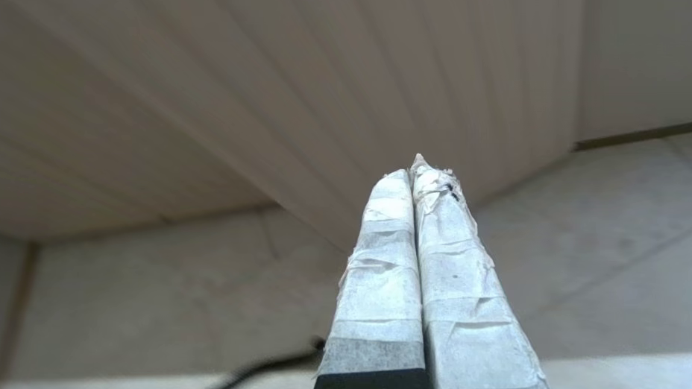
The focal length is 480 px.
Query: Quick one: depth of the spot at (165, 269) in cm?
Result: 111.2 centimetres
Query: Is the spot at (552, 187) nearer than 200 centimetres to the camera or not?
Result: Yes
Query: what is distance of the spot at (80, 314) to the camera
Answer in cm.
Result: 116.0 centimetres
